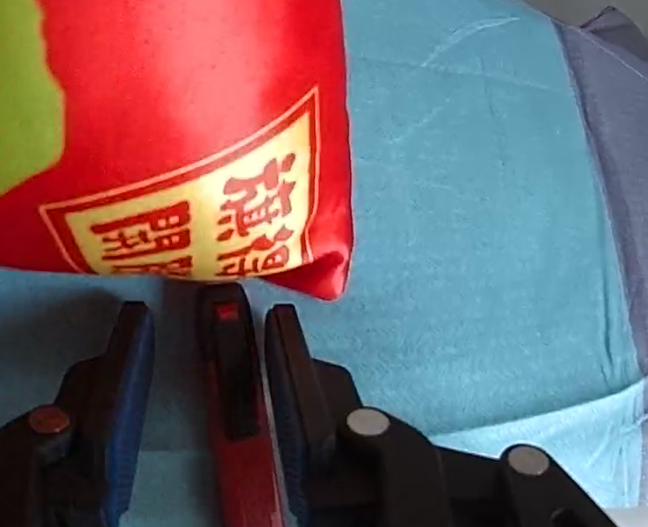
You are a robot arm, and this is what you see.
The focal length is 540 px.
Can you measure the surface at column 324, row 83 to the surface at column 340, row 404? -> 5.5 centimeters.
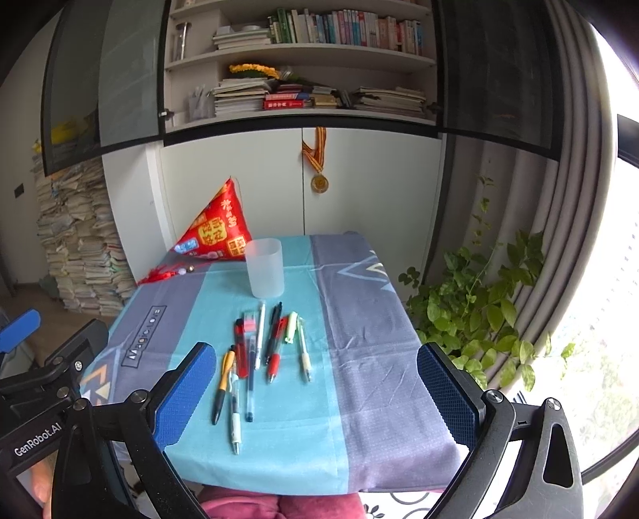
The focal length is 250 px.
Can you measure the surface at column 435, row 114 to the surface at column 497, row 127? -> 31.2 centimeters.
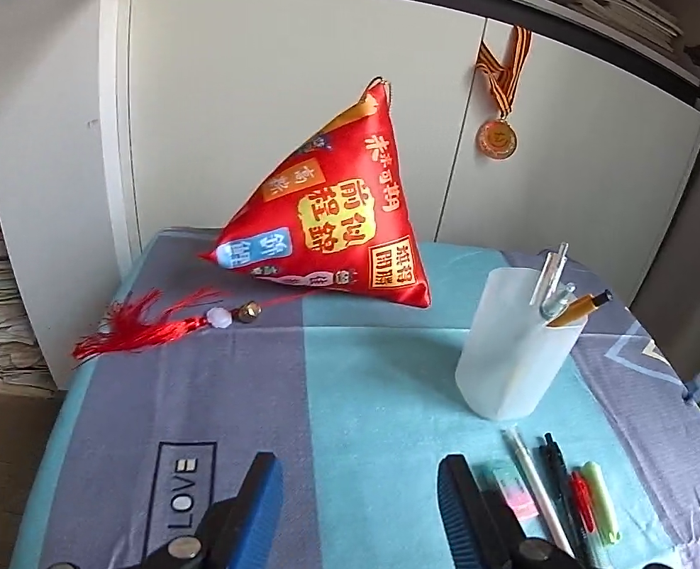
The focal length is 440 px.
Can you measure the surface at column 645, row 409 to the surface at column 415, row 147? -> 50.6 centimeters.
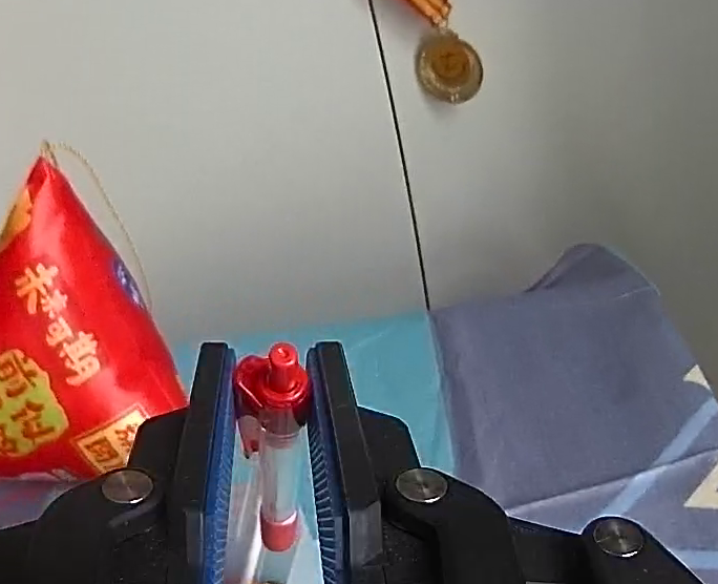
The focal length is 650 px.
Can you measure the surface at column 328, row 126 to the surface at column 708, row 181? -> 41.3 centimeters.
